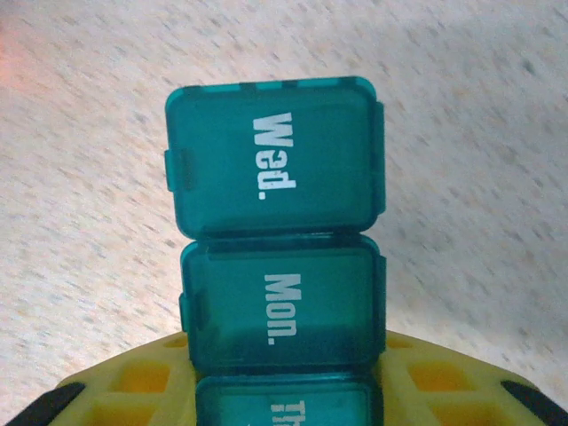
What distance is there between the pill box @ 277,231 and point 480,267? No need to be exact. Reply in plain English.
Looks like 4 inches.
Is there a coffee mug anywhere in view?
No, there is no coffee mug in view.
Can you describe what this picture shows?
A teal pill organizer with compartments marked by day sits in front of yellow gripper parts, above a pale speckled surface.
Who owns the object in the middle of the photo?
Can't tell from the photo.
